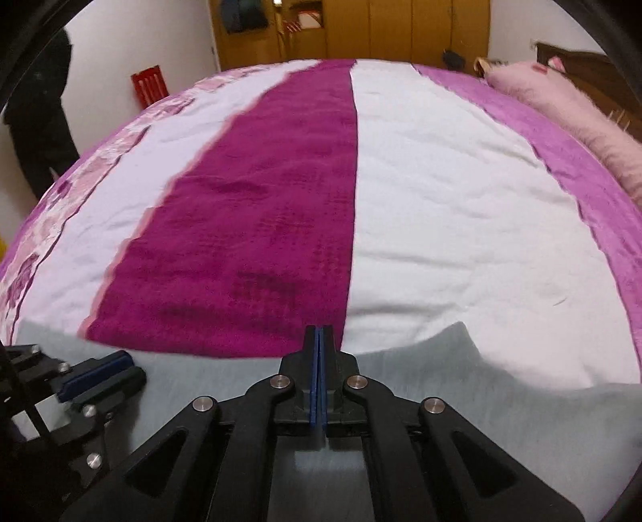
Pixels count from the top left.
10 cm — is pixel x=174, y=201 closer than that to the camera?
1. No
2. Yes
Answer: 1
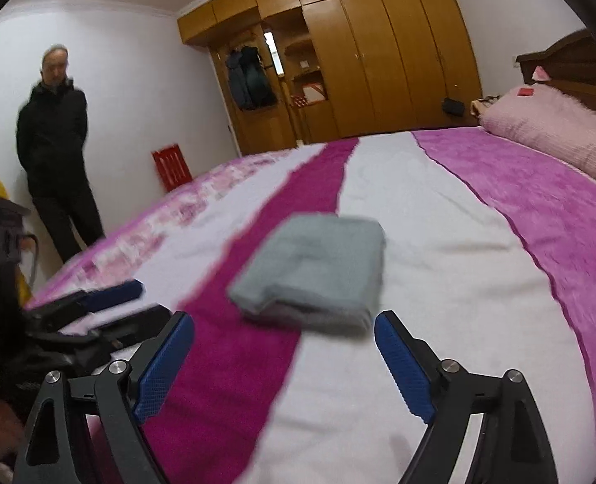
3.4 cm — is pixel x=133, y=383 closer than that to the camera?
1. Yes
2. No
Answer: 2
